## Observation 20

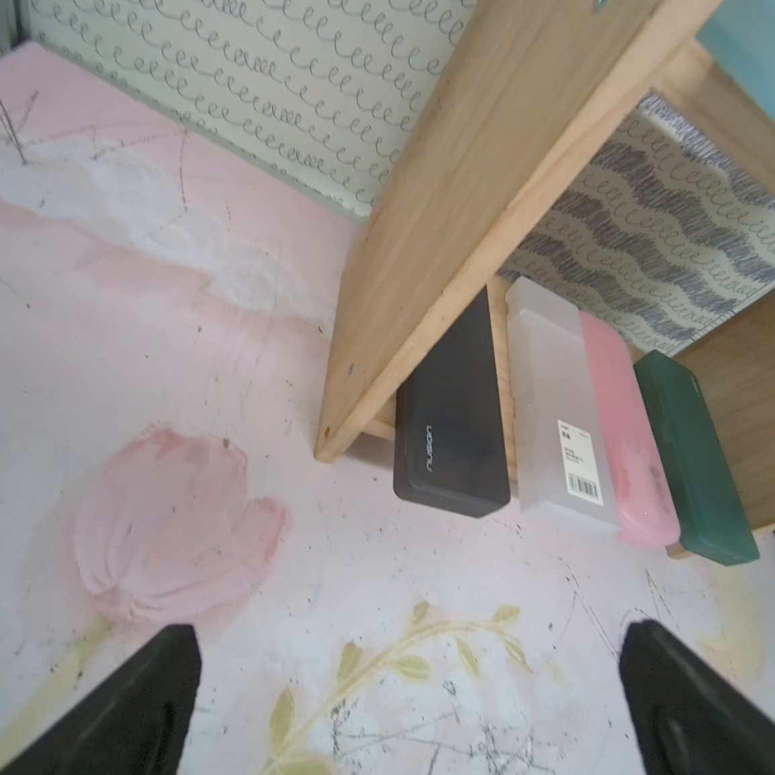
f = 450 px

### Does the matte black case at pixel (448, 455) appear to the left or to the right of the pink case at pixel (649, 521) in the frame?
left

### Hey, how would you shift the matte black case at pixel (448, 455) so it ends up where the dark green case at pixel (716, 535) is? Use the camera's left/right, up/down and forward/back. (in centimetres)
right by 23.1, down by 7.6 and forward by 10.7

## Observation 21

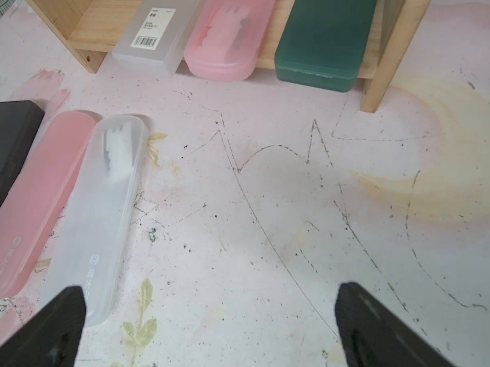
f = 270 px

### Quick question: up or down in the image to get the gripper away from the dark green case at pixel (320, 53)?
down

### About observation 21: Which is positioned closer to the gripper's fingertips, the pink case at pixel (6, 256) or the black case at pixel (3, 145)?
pink case

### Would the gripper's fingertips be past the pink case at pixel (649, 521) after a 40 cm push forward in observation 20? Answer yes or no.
yes

